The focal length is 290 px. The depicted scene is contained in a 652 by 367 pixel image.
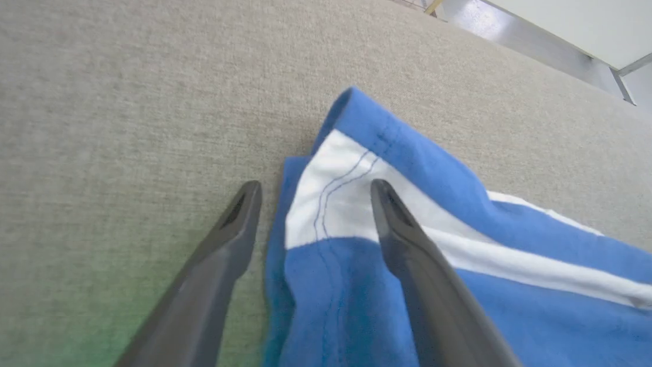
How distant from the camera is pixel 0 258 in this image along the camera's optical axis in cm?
7.6

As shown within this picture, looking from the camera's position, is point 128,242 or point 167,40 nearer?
point 128,242

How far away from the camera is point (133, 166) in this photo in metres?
0.099

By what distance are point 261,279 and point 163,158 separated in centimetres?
5.9

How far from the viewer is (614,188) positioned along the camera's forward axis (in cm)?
24.6

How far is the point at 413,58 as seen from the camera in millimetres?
197

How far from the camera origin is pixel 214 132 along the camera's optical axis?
0.380 feet

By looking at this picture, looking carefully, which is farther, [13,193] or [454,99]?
[454,99]

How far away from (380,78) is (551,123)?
16.6 cm

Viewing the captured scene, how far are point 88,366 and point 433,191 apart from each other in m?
0.134

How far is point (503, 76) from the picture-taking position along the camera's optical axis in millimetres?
239

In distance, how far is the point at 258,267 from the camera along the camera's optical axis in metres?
0.107

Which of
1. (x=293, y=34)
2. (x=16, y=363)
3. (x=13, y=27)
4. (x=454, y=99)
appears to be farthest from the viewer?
(x=454, y=99)

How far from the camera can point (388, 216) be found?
0.098 metres

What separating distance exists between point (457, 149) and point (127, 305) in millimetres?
177

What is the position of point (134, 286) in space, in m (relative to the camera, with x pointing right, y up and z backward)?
(-0.062, -0.033, -0.089)

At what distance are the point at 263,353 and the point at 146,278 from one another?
46 mm

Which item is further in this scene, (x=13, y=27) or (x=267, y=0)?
(x=267, y=0)

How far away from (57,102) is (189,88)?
0.155 feet

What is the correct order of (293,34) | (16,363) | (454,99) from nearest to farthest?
(16,363)
(293,34)
(454,99)

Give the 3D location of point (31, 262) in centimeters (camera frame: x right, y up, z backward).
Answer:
(-9.0, -2.5, -7.9)

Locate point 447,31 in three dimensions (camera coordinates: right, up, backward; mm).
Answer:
(98, 124, -233)

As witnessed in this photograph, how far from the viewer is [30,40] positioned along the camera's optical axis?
0.319 ft
